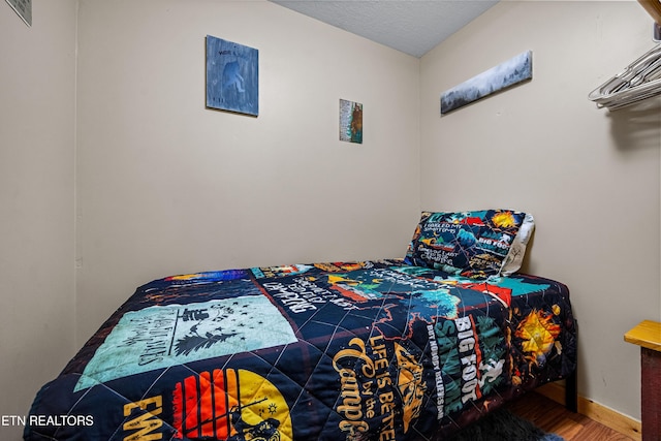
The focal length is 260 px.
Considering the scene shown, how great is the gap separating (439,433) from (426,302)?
1.34ft

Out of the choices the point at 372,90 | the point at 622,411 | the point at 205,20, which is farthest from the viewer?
the point at 372,90

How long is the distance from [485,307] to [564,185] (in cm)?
90

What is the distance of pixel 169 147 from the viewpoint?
1.50 m

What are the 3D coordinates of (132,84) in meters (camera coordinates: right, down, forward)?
(-1.08, -0.74, 1.43)

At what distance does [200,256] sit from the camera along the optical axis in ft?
5.14

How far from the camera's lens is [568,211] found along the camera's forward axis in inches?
53.8

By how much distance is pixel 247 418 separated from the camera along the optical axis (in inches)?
23.5

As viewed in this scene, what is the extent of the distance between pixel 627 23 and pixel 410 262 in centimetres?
155

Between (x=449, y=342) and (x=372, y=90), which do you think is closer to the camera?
(x=449, y=342)

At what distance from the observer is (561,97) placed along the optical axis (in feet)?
4.61

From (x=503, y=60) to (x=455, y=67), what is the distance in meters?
0.37

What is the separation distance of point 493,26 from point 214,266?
237cm

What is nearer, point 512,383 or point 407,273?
point 512,383

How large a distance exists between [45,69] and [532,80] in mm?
2401

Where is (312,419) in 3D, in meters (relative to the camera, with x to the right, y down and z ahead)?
(-0.05, 0.50, 0.65)

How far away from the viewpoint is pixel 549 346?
1.18m

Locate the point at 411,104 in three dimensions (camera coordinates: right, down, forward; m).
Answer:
(0.71, -1.01, 2.28)

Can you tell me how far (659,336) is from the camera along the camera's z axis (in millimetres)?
943

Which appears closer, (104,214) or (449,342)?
(449,342)

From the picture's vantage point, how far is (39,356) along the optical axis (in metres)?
1.02

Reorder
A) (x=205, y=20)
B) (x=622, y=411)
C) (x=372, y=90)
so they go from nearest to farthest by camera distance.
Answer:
1. (x=622, y=411)
2. (x=205, y=20)
3. (x=372, y=90)

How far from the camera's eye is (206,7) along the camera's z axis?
5.14 ft
